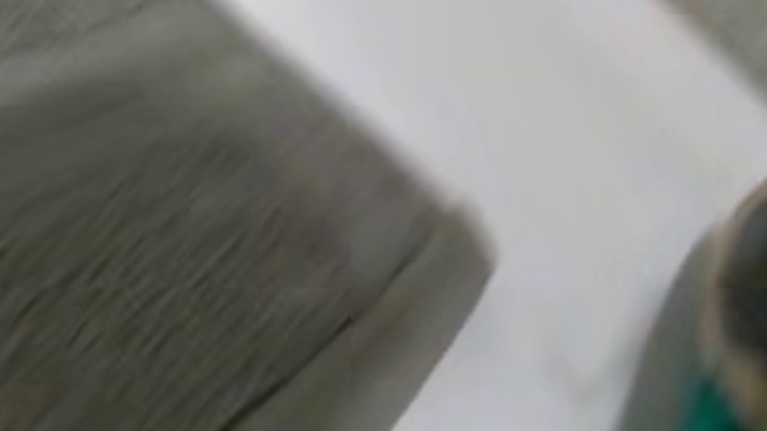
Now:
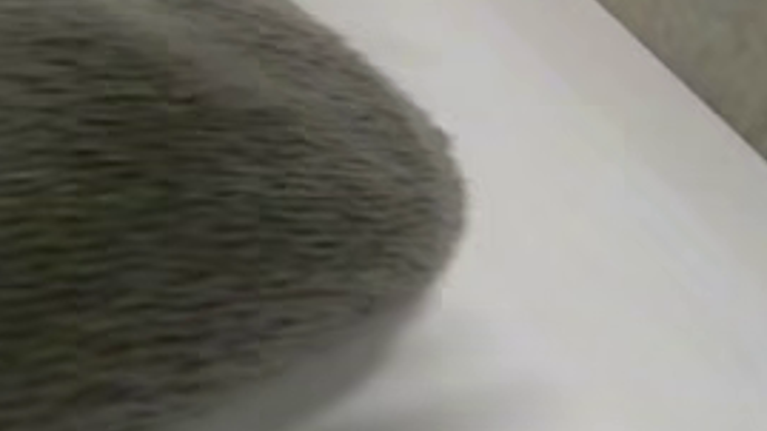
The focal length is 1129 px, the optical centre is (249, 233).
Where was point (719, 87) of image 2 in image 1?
out of view
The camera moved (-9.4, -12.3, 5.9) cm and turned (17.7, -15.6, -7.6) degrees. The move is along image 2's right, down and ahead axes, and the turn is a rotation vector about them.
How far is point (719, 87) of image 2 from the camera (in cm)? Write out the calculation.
Match in image 1: out of view, so can't triangulate
Depth ≈ 66.1 cm
